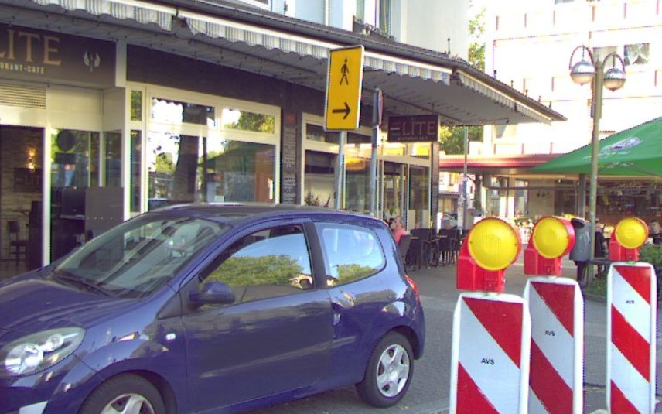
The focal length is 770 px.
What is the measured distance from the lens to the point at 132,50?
35.2ft

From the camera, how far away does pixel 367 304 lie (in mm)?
5610

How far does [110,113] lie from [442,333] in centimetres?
565

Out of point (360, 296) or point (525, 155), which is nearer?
point (360, 296)

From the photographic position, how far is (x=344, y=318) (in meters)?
5.44

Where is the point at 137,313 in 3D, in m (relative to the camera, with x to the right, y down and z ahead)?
(-1.10, 0.57, 4.26)

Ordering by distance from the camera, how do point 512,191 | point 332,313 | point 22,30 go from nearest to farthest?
point 332,313 → point 22,30 → point 512,191

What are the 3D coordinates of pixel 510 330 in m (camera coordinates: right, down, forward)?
(2.08, 1.40, 9.15)

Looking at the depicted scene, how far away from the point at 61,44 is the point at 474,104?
10.9 meters

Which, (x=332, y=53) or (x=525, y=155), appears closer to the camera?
(x=332, y=53)

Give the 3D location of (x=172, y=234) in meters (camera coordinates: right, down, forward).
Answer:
(-1.05, 0.18, 5.00)

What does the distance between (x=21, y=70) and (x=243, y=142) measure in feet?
14.6

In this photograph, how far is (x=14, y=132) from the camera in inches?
624

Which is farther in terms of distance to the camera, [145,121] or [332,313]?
[145,121]

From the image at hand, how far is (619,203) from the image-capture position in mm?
42356

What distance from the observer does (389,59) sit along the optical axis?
11451 mm

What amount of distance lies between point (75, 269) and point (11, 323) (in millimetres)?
723

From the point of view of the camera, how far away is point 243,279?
657 centimetres

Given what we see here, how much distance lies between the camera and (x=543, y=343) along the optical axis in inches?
333

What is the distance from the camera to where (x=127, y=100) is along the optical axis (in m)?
10.7

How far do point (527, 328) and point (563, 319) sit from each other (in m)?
0.93

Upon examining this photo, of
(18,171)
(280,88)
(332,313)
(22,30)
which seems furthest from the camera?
(18,171)

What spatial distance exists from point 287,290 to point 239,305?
40 centimetres
